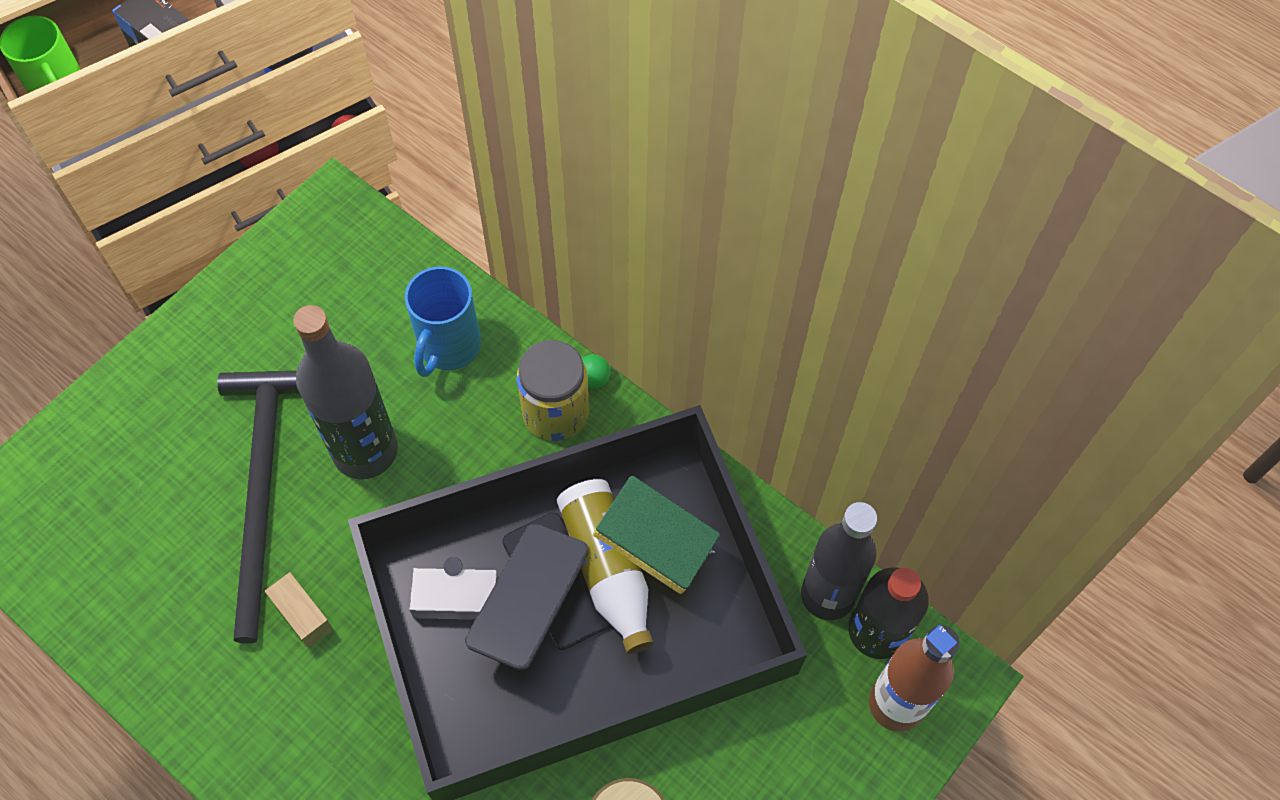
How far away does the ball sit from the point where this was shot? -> Approximately 5.1 ft.
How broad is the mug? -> 0.2 ft
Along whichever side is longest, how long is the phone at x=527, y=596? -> Estimated 0.5 ft.
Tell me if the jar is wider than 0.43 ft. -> no
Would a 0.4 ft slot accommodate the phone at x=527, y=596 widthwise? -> yes
